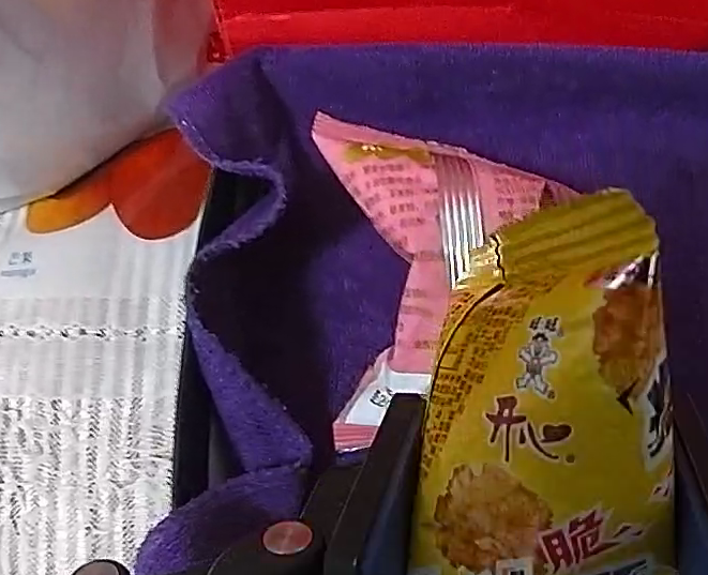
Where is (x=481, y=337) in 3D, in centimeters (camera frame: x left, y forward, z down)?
(-1.7, 9.0, 0.7)

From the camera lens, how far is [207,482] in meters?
0.16

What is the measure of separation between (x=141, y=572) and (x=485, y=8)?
19.5 centimetres

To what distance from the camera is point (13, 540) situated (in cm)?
18.8

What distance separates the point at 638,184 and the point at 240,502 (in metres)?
0.17

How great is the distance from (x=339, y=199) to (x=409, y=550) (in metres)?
0.15

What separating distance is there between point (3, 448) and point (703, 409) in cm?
23.1

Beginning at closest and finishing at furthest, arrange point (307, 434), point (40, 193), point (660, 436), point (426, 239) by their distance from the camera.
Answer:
point (660, 436) < point (426, 239) < point (307, 434) < point (40, 193)

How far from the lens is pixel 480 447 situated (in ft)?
0.29

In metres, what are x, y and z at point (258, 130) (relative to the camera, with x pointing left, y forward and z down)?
(0.032, 0.205, -0.049)

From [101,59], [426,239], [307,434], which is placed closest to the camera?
[426,239]

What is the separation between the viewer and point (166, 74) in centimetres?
23.9

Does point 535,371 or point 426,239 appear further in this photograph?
point 426,239

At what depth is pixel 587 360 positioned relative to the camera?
83 mm

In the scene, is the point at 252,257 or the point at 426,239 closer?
the point at 426,239

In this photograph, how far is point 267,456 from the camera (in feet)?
0.56

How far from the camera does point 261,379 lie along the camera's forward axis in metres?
0.18

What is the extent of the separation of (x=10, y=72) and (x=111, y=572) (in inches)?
6.64

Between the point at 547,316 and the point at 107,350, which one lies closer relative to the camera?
the point at 547,316

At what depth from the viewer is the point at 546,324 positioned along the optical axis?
3.37 inches

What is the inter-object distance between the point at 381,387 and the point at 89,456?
0.10 meters

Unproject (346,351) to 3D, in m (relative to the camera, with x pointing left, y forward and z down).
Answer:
(0.003, 0.202, 0.019)

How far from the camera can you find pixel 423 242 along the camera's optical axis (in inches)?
5.78
